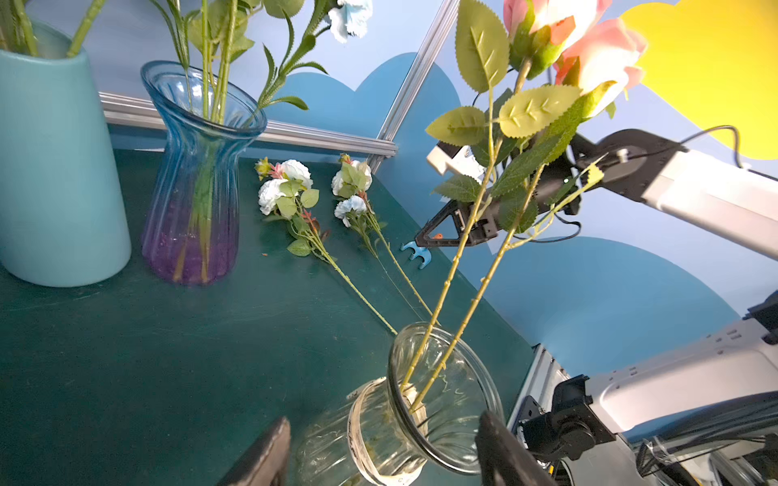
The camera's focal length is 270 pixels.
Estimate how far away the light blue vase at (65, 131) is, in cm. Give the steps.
Physical size ≈ 21.0 cm
Edge pixels: (65, 35), (65, 286)
Size in pixels = 286 - 35 = 251 px
Depth = focal length · physical size / size in pixels = 270 · 21.0 / 251 = 22.6 cm
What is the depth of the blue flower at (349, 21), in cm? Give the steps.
Physical size ≈ 3.5 cm
Edge pixels: (328, 21), (366, 21)
Size in pixels = 366 - 328 = 38 px
Depth = focal length · physical size / size in pixels = 270 · 3.5 / 38 = 24.9 cm
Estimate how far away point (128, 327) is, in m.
0.29
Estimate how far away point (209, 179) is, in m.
0.28
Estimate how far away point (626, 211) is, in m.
0.54
